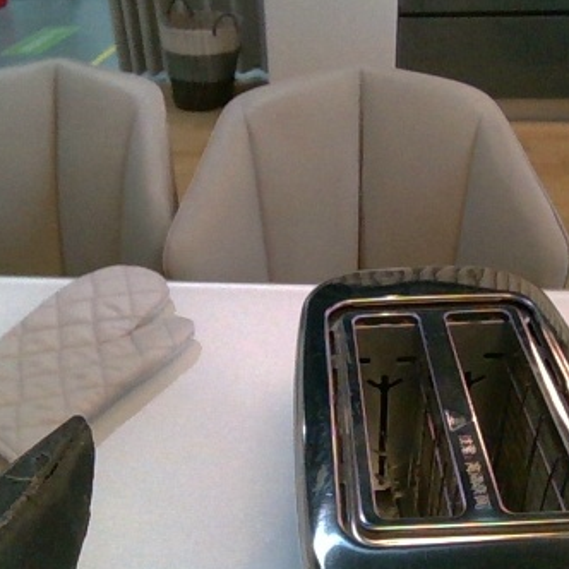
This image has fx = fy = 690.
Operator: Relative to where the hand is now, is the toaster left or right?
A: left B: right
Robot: B
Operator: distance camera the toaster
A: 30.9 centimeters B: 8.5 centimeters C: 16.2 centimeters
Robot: A
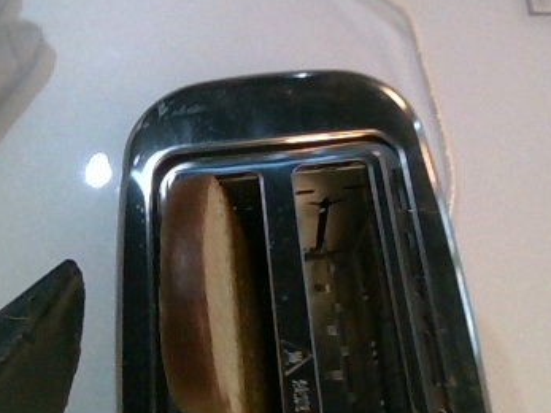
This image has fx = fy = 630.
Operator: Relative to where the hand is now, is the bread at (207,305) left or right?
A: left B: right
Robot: A
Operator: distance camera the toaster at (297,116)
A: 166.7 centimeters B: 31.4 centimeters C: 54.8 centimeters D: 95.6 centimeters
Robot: B
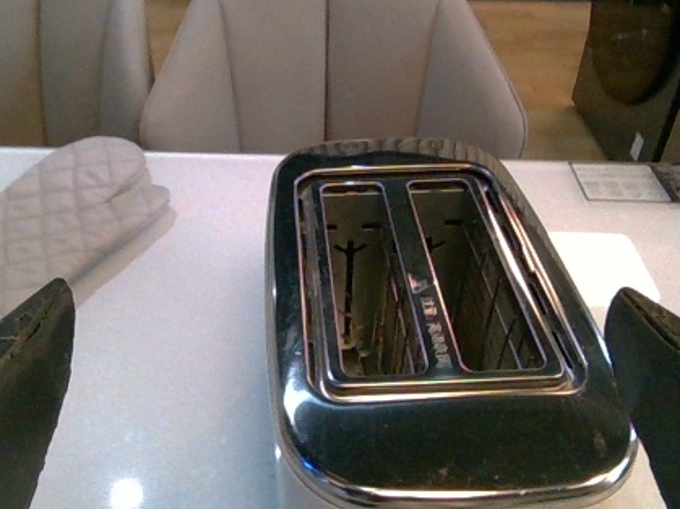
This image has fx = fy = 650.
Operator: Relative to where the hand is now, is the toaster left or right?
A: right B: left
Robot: A
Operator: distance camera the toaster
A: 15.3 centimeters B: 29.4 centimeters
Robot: B
